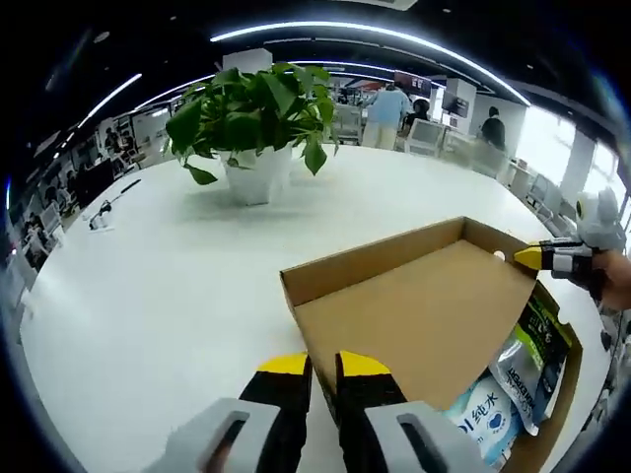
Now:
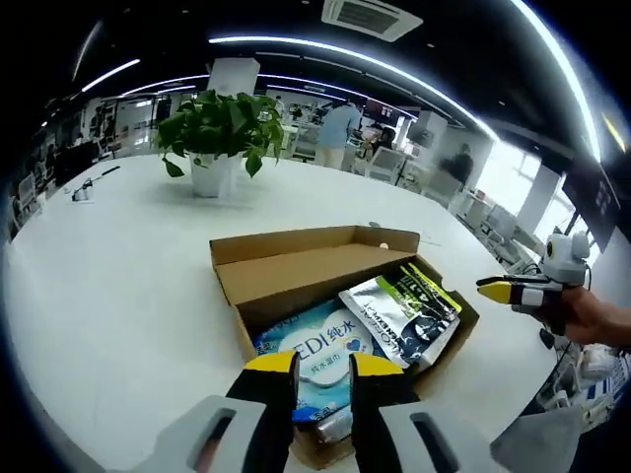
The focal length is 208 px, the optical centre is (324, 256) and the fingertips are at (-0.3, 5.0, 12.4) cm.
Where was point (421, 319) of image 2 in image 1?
[546, 368]
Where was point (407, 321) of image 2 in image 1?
[539, 375]
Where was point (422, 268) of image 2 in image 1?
[542, 298]
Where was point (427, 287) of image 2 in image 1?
[548, 323]
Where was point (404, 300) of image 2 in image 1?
[536, 348]
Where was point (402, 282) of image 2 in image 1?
[532, 323]
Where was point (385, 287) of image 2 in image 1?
[521, 336]
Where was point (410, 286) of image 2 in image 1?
[538, 327]
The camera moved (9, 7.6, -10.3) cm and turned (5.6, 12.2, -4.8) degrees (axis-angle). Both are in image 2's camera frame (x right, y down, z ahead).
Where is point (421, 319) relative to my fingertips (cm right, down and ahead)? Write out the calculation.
Same point in image 1: (546, 368)
Lens distortion: too large to triangulate
Depth by eye ≈ 23.7 cm
Right of the camera ≈ 12.3 cm
Down from the camera ≈ 8.1 cm
Offset = (right, down, depth) − fingertips = (12.3, 8.1, 23.7) − (-0.3, 5.0, 12.4) = (12.6, 3.1, 11.3) cm
Would closing now pinch that exact spot? no
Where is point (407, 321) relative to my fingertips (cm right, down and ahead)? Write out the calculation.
Same point in image 1: (539, 375)
Lens distortion: too large to triangulate
Depth by eye ≈ 23.0 cm
Right of the camera ≈ 10.0 cm
Down from the camera ≈ 7.9 cm
Offset = (right, down, depth) − fingertips = (10.0, 7.9, 23.0) − (-0.3, 5.0, 12.4) = (10.3, 2.9, 10.6) cm
Would closing now pinch that exact spot? no
